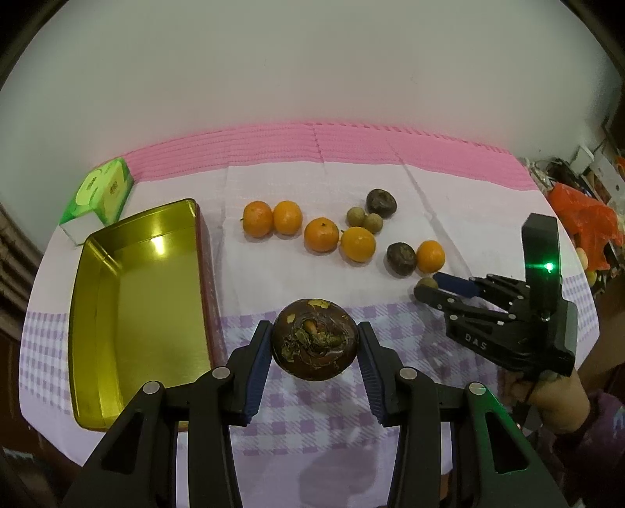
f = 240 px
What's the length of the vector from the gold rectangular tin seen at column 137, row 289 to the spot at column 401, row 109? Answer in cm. The straight-line distance between the gold rectangular tin seen at column 137, row 289 and the spot at column 401, row 109 is 58 centimetres.
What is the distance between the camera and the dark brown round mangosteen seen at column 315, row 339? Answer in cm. From where the picture was taken, the dark brown round mangosteen seen at column 315, row 339 is about 10 centimetres away.
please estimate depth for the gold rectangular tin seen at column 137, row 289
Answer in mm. Along the camera's viewing axis, the gold rectangular tin seen at column 137, row 289 is 233 millimetres out.
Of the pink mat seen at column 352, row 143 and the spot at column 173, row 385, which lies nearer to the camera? From the camera's viewpoint, the closer of the pink mat seen at column 352, row 143 and the spot at column 173, row 385 is the spot at column 173, row 385.
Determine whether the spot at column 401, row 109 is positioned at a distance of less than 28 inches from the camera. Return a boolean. true
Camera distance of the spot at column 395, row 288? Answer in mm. Looking through the camera, the spot at column 395, row 288 is about 256 millimetres away.
